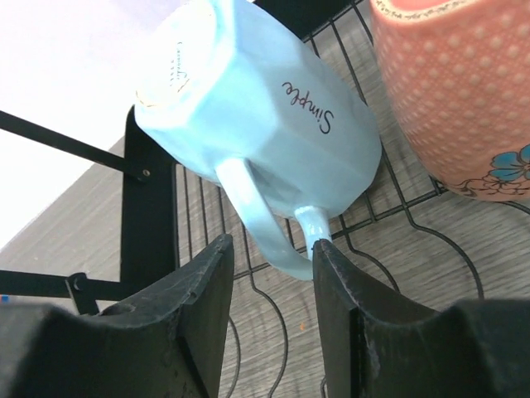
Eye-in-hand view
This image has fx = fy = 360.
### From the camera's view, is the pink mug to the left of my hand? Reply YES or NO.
NO

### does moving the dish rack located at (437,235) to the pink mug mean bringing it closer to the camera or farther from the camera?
Closer

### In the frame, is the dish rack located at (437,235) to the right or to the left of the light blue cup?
Right

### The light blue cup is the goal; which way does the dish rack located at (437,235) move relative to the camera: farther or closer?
Closer

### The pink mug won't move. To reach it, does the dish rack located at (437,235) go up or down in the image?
Up

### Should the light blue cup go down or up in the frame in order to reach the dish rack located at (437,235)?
Down

